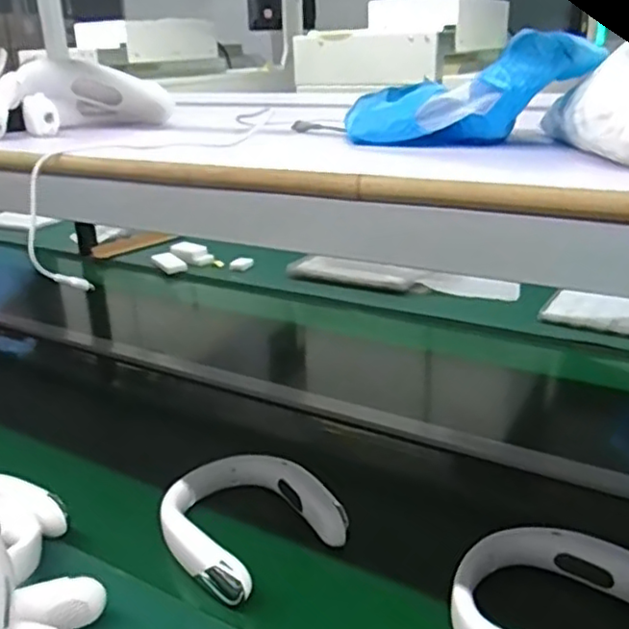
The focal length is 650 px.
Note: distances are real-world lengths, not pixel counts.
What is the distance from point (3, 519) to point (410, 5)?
150.2 centimetres

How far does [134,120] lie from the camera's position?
887mm

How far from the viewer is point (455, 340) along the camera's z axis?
6.481ft

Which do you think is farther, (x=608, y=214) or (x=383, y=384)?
(x=383, y=384)

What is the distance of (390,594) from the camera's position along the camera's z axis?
2.374ft

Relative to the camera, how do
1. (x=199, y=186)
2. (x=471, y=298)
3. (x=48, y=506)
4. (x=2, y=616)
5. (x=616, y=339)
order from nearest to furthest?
(x=199, y=186) → (x=2, y=616) → (x=48, y=506) → (x=616, y=339) → (x=471, y=298)

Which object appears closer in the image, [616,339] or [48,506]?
[48,506]

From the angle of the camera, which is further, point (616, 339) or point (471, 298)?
point (471, 298)

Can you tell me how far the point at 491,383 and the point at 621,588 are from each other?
4.391 feet

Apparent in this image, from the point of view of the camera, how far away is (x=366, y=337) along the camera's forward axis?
2101mm

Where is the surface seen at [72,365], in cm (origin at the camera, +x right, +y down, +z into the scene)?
(-81.1, 17.2, 218.8)

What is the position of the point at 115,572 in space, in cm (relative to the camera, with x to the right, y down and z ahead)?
(-23.1, 30.0, 75.9)

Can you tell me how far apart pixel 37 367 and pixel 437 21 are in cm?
162.5

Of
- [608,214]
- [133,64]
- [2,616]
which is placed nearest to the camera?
[608,214]

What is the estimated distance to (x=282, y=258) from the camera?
6.009 feet

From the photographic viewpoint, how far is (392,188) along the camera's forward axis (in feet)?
1.36

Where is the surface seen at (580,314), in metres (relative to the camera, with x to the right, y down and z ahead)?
(0.581, -0.001, 1.425)

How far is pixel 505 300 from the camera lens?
1596 mm

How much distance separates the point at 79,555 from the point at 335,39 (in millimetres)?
1405

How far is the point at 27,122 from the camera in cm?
78.2

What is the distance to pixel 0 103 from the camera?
28.81 inches

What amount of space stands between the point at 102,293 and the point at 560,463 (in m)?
1.47

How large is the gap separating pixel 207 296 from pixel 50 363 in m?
0.58
